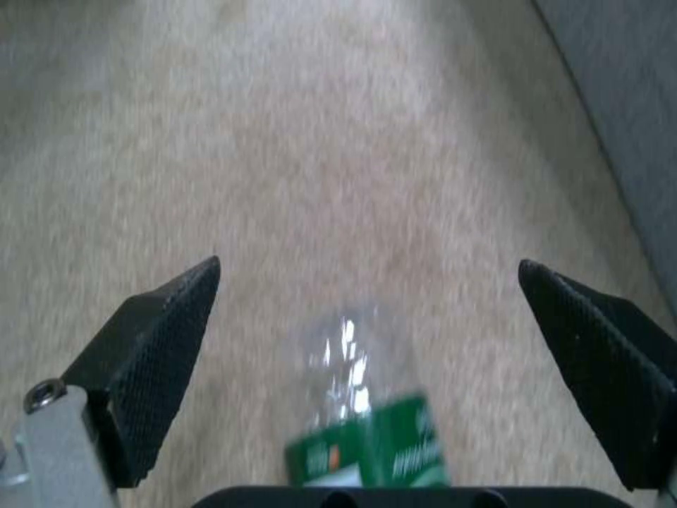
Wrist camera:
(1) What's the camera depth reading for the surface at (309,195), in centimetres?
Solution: 23
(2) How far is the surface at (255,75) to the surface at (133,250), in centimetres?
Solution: 14
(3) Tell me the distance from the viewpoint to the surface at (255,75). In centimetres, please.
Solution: 27
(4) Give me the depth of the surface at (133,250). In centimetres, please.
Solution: 19
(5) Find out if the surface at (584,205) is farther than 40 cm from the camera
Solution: No.
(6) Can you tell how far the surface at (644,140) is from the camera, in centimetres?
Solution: 25
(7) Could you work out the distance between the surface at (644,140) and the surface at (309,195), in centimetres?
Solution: 25
